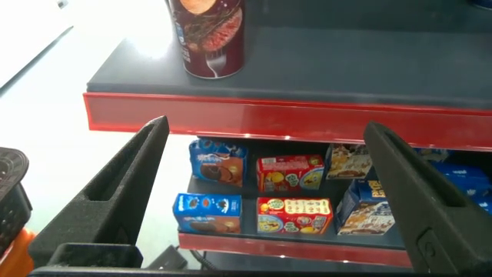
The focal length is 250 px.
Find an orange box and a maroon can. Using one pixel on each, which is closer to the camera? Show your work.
Orange box: at (287, 215), depth ≈ 48.8 cm
Maroon can: at (209, 19), depth ≈ 21.2 cm
Depths: 21.2 < 48.8
Closer: maroon can
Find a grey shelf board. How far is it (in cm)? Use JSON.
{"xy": [356, 51], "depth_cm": 28.3}
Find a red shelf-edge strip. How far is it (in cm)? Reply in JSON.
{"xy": [438, 127], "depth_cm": 23.5}
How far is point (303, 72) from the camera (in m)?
0.256
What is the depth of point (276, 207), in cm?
49.4
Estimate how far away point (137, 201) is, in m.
0.093
